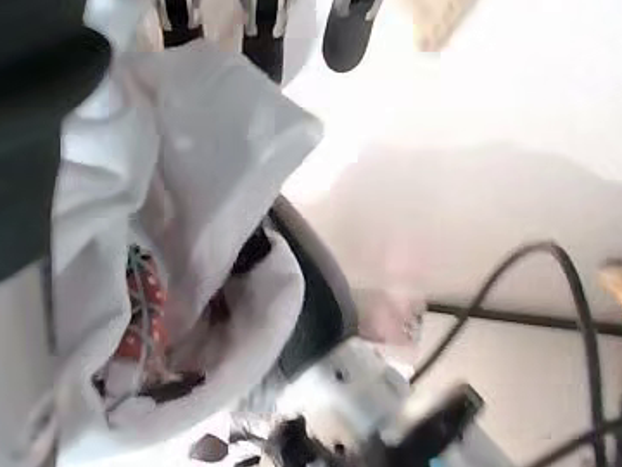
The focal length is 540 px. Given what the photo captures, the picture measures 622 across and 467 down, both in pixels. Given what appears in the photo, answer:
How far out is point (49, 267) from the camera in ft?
0.239

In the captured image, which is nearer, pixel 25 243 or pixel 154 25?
pixel 25 243

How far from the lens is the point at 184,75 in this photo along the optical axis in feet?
0.520

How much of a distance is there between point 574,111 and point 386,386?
0.445 m

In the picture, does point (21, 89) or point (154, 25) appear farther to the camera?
point (154, 25)

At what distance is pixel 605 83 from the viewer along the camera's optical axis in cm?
59.9

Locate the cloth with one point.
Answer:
(203, 156)

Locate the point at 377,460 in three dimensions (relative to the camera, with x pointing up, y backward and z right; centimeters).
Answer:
(-10.9, -28.0, 3.0)

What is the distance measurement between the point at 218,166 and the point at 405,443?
0.613 ft

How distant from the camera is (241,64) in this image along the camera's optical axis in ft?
0.530

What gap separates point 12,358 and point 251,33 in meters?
0.134

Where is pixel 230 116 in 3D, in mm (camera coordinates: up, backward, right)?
(35, -159, -23)

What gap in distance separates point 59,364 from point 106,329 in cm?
1.4

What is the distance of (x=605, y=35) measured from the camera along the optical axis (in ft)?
1.837

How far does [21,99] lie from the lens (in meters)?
0.053

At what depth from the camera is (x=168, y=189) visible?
0.162 metres

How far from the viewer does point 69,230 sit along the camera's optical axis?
0.387 ft
